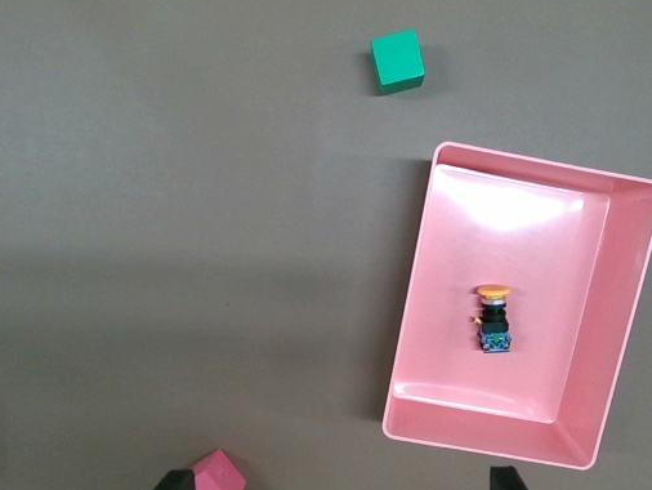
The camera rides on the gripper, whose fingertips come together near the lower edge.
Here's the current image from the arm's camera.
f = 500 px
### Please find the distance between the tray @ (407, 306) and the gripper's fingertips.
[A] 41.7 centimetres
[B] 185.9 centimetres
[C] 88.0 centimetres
[A] 41.7 centimetres

